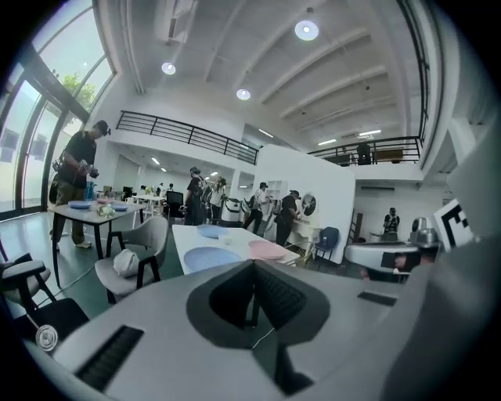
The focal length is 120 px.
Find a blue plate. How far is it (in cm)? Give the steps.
Location: (207, 229)
Edge pixels: (198, 229), (227, 233)
Size in pixels = sqrt((227 - 198)**2 + (233 - 229)**2) = 29 px
Real size ~ 22.5 cm
Distance from the camera = focal length * real size / size in pixels = 120 * 22.5 / 29 = 93.1 cm
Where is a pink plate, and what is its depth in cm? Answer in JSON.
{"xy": [274, 250], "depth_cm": 73.0}
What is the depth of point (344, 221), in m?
2.065
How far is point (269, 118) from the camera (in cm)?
555.0
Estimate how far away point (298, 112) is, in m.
5.077
